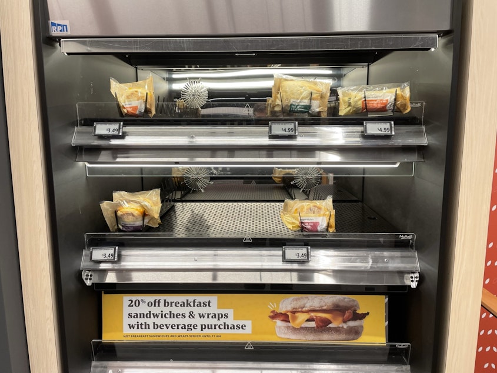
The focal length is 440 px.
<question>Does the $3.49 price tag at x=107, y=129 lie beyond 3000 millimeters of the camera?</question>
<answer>No</answer>
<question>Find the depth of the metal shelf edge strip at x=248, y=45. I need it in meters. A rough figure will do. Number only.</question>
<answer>1.01</answer>
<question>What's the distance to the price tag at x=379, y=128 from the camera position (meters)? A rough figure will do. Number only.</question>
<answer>1.04</answer>
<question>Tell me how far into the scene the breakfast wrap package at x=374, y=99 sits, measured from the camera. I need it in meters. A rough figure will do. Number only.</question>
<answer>1.09</answer>
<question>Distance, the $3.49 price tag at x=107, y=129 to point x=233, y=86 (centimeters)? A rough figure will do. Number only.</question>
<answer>39</answer>
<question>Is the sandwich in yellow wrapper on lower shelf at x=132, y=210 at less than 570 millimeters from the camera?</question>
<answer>No</answer>
